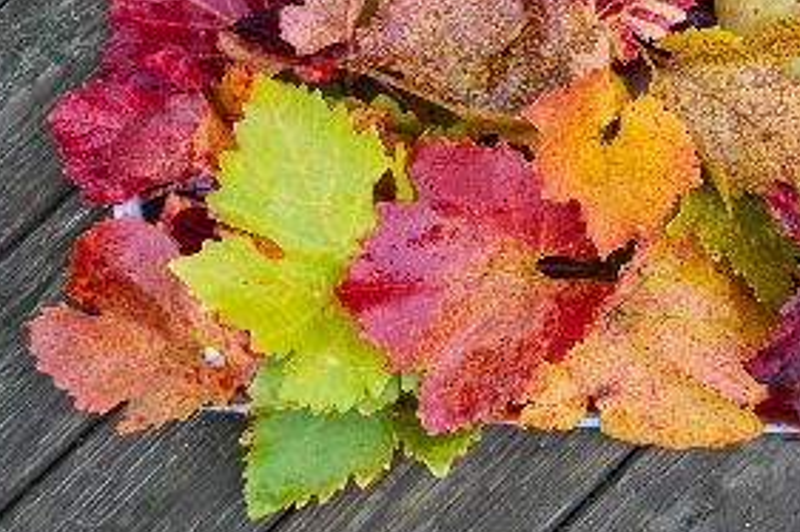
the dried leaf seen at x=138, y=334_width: 0.089 metres
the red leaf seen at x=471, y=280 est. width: 0.118 metres
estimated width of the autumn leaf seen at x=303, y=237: 0.087 metres
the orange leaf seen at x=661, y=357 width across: 0.115 metres
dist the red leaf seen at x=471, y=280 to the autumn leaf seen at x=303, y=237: 0.073 metres
